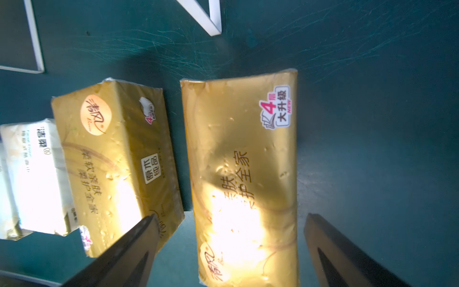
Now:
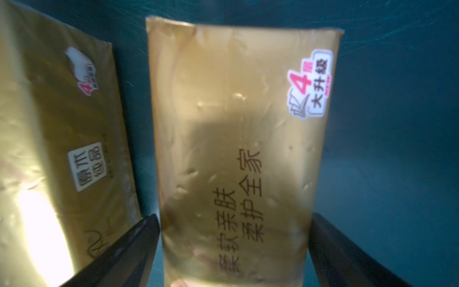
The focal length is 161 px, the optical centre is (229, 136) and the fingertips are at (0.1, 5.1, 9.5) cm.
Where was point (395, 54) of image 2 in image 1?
[385, 63]
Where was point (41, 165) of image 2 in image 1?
[129, 166]
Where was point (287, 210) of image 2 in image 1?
[271, 191]
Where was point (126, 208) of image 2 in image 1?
[173, 200]
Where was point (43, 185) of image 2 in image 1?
[130, 178]
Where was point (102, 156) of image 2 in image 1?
[158, 163]
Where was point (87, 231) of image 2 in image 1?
[151, 210]
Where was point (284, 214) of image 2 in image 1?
[269, 194]
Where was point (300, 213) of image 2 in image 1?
[281, 194]
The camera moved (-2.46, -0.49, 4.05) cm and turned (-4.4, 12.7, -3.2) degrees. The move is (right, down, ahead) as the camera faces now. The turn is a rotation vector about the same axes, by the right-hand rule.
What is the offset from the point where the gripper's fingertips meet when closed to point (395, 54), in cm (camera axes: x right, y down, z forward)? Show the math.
Match in image 1: (385, 63)
Lens distortion: small
With the camera's turn undone = (385, 63) rotated by (4.4, -12.7, 3.2) degrees = (334, 68)
Disparity in x = 334 − 395 = -61 px
Pixels from centre = 334 − 229 = 105 px
Depth = (focal length × move right − pixels from centre × move ahead) ÷ disparity = (161 × (-2.46) − 105 × 4.05) ÷ (-61) = (-396.06 − 425.25) ÷ (-61) = -821.31 ÷ (-61) = 13.5 cm
Right of the camera ≈ 14.0 cm
Down from the camera ≈ -6.4 cm
From the fingertips = (right, down, depth) − fingertips = (14.0, -6.4, 13.5) − (0.1, 5.1, 9.5) = (13.9, -11.5, 4.0) cm
Between the fingers? no
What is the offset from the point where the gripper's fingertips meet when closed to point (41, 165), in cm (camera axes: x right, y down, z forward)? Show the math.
Match in image 1: (129, 166)
Lens distortion: small
With the camera's turn undone = (129, 166) rotated by (4.4, -12.7, 3.2) degrees = (71, 150)
Disparity in x = 71 − 41 = 30 px
Pixels from centre = 71 − 229 = -158 px
Depth = (focal length × move right − pixels from centre × move ahead) ÷ disparity = (161 × (-2.46) − (-158) × 4.05) ÷ 30 = (-396.06 − (-639.9)) ÷ 30 = 243.84 ÷ 30 = 8.1 cm
Right of the camera = (x − centre x) × depth ÷ focal length = (41 − 229) × 8.1 ÷ 161 = -9.5 cm
Down from the camera = (y − centre y) × depth ÷ focal length = (165 − 136) × 8.1 ÷ 161 = 1.5 cm
From the fingertips = (right, down, depth) − fingertips = (-9.5, 1.5, 8.1) − (0.1, 5.1, 9.5) = (-9.6, -3.6, -1.4) cm
Between the fingers? no
